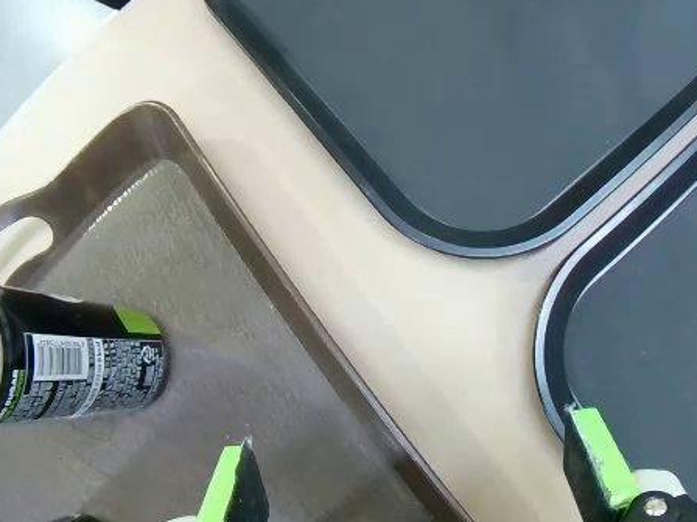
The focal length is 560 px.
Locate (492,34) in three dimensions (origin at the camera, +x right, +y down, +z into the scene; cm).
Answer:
(6.9, -11.0, 25.3)

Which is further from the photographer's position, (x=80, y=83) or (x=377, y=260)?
(x=80, y=83)

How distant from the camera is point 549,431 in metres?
0.224

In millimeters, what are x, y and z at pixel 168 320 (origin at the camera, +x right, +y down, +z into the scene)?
(-89, 29, 269)

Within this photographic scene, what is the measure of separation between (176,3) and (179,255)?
153 millimetres

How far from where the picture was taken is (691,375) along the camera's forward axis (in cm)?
21.2

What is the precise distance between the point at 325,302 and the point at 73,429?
159 mm

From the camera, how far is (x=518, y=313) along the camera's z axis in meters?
0.234

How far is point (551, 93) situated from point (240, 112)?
0.154m

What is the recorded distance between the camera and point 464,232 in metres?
0.243

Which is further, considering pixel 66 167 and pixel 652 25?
pixel 66 167

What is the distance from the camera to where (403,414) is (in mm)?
240

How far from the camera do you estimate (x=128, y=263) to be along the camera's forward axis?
279 millimetres

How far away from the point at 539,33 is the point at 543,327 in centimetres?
14.2

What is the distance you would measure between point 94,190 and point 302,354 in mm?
146

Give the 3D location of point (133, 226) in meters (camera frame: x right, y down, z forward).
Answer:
(-0.113, -0.018, 0.281)

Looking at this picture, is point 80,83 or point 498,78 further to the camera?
point 80,83

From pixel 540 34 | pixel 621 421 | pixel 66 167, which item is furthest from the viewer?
pixel 66 167

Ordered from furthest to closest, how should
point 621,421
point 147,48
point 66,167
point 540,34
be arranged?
1. point 147,48
2. point 66,167
3. point 540,34
4. point 621,421

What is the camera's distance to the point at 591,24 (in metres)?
0.243

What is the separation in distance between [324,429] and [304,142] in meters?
0.135

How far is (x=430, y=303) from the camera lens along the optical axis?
0.799 feet

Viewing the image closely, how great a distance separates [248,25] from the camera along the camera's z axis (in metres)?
0.284
